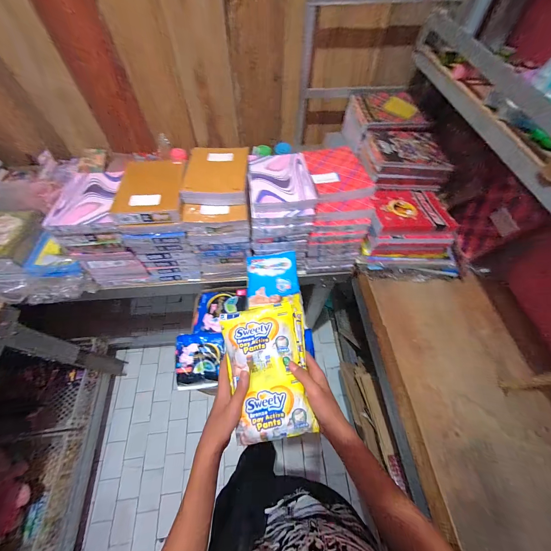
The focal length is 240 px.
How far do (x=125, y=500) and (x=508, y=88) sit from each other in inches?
76.32

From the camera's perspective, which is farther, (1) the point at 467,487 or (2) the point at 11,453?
(2) the point at 11,453

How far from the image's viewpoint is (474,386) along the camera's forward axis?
0.658 metres

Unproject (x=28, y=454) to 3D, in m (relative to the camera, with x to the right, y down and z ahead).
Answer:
(-1.008, 0.729, 0.978)

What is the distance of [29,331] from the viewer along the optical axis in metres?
0.842

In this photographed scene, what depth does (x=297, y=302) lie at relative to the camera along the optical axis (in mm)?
649

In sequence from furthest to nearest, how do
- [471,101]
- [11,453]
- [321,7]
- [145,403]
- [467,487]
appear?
1. [145,403]
2. [11,453]
3. [321,7]
4. [471,101]
5. [467,487]

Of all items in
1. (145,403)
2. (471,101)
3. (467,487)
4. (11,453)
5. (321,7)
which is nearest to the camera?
(467,487)

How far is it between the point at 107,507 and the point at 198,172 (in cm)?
148.6

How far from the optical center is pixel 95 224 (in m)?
0.595

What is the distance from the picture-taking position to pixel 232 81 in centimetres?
90.4

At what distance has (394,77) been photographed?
92.0 centimetres

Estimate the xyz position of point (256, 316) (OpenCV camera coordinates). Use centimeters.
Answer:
(-3.5, 7.7, 44.9)

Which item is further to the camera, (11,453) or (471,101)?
(11,453)

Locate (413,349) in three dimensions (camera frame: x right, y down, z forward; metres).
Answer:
(0.398, 0.214, 0.692)

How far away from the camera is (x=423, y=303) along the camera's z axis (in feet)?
2.632

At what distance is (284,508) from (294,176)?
70.2 centimetres

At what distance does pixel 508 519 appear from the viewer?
53.7 cm

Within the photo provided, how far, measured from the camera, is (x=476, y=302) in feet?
2.599

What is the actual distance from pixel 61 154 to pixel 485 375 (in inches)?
72.57

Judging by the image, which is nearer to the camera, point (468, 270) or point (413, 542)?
point (413, 542)

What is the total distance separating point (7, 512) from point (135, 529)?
474 millimetres

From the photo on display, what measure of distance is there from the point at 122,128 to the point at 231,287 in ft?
2.797
